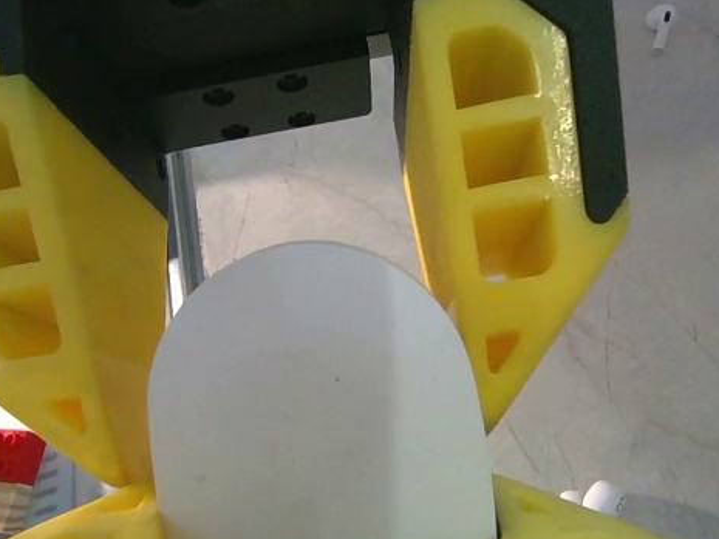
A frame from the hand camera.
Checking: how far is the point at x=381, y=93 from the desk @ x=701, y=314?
around 25.3 cm
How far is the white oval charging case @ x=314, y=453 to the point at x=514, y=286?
around 3.5 cm
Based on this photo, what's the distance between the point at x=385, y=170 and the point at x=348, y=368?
around 34.8 cm
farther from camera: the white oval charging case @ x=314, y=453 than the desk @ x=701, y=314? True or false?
false
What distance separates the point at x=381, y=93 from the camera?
around 44.3 cm
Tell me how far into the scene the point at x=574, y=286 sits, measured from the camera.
around 8.2 cm
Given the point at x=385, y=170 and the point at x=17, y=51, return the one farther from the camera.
the point at x=385, y=170
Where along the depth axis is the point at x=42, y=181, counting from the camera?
around 8.0 cm
